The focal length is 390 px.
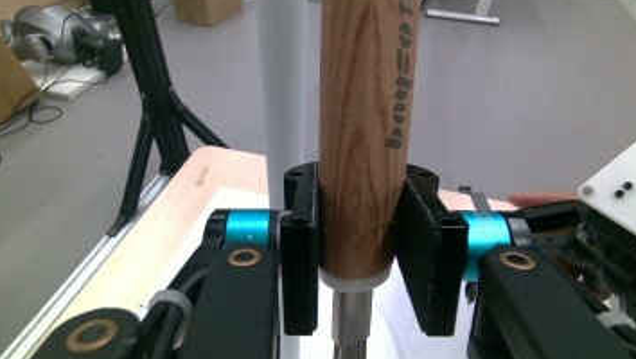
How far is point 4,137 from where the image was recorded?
161.0cm

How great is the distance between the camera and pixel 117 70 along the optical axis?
6.606 ft

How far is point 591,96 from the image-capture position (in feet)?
6.335

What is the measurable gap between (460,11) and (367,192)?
299.8cm

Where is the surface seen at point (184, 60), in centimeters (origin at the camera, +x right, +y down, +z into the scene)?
(-72.7, -65.0, 211.7)

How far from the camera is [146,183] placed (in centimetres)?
146.8

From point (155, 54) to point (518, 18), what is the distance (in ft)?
8.229

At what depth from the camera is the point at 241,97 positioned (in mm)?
1855

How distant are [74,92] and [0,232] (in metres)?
0.819

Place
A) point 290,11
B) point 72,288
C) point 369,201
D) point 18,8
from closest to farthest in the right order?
point 369,201 → point 290,11 → point 72,288 → point 18,8

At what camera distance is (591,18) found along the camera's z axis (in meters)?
2.710

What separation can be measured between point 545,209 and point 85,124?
184.7cm

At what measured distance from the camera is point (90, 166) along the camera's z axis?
1499 millimetres

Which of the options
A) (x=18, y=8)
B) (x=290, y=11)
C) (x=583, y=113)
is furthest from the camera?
(x=18, y=8)

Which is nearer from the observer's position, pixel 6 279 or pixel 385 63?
pixel 385 63

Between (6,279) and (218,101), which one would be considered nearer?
(6,279)

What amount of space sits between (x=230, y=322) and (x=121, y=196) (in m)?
1.502

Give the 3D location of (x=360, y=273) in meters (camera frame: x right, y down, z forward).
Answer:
(0.010, 0.023, 0.093)

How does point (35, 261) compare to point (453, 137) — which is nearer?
point (35, 261)

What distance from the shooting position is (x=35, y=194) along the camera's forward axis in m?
1.383

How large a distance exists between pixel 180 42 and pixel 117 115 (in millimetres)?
747

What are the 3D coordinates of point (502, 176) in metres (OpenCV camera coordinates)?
(0.700, -0.010, 1.474)

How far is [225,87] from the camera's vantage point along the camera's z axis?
6.308 feet
